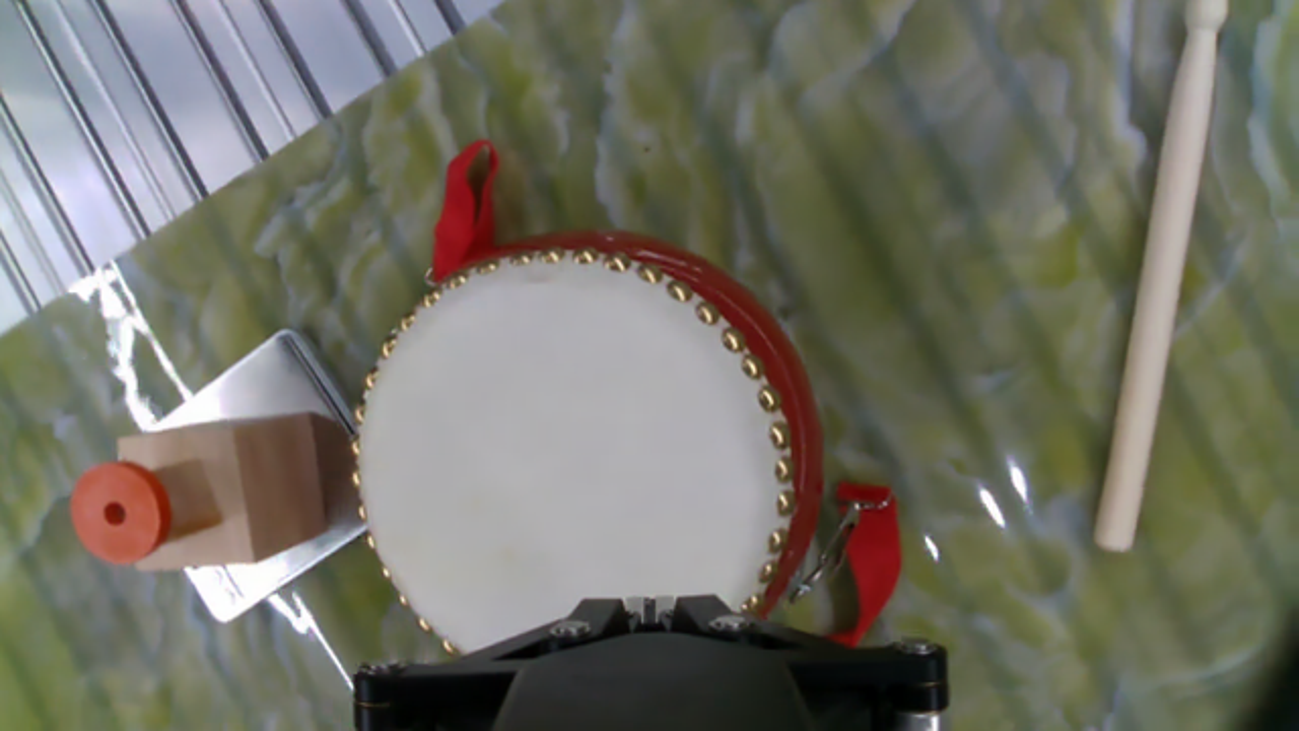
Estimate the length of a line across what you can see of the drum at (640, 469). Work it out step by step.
True span ~ 17.5 cm
Edge pixels: (366, 386), (814, 523)
Apparent span = sqrt((814 - 366)**2 + (523 - 386)**2) = 468 px
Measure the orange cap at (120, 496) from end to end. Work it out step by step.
True span ~ 4.1 cm
Edge pixels: (120, 461), (120, 563)
Apparent span = 563 - 461 = 102 px
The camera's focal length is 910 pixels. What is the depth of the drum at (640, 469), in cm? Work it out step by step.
Depth = focal length * true span / apparent span = 910 * 17.5 / 468 = 34.0 cm
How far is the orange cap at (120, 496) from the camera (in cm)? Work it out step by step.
Depth = focal length * true span / apparent span = 910 * 4.1 / 102 = 36.6 cm
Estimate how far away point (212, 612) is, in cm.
49.2
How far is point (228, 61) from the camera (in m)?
0.458
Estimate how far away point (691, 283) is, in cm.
32.6
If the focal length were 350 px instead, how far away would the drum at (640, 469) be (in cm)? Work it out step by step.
Depth = focal length * true span / apparent span = 350 * 17.5 / 468 = 13.1 cm
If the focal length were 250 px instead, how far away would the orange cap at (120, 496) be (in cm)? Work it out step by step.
Depth = focal length * true span / apparent span = 250 * 4.1 / 102 = 10.0 cm
